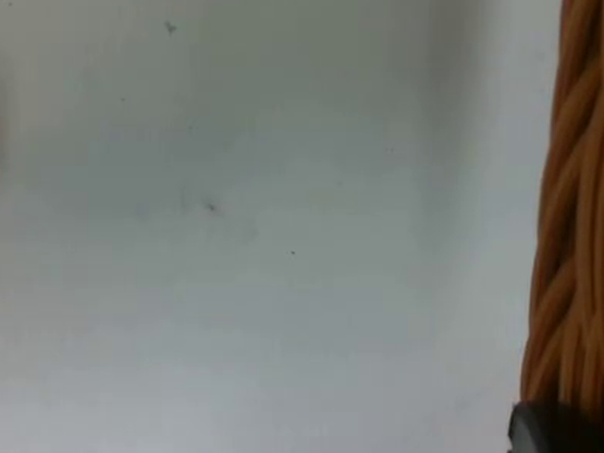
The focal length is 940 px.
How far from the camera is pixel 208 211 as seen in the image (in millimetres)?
306

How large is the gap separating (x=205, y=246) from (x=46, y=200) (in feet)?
0.180

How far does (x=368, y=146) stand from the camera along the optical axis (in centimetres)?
33.0

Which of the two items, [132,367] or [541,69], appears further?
[541,69]

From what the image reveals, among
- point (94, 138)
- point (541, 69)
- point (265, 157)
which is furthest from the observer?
point (541, 69)

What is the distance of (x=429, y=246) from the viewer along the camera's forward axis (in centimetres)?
35.1

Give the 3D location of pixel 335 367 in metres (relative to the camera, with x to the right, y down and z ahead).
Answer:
(0.012, 0.051, 0.340)

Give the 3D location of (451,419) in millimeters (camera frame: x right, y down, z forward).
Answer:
(57, 74, 370)

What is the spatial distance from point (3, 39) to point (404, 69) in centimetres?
13.8

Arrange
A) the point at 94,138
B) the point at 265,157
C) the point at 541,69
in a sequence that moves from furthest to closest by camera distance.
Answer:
the point at 541,69 → the point at 265,157 → the point at 94,138

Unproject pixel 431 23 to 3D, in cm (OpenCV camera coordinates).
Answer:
(4.5, -7.1, 33.3)

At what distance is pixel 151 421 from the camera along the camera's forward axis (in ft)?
1.015

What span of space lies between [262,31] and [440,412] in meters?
0.162

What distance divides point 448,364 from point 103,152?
6.28 inches

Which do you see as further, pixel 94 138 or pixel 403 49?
pixel 403 49

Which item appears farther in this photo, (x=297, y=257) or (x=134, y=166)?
(x=297, y=257)

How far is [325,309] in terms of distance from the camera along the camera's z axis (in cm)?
33.4

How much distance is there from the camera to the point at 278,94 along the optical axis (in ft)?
1.018

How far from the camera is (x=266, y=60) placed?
0.306 m

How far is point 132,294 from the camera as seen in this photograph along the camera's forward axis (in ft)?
0.978

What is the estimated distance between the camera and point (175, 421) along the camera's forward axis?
314 millimetres

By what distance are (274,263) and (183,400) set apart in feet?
0.180

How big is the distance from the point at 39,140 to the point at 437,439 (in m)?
0.192
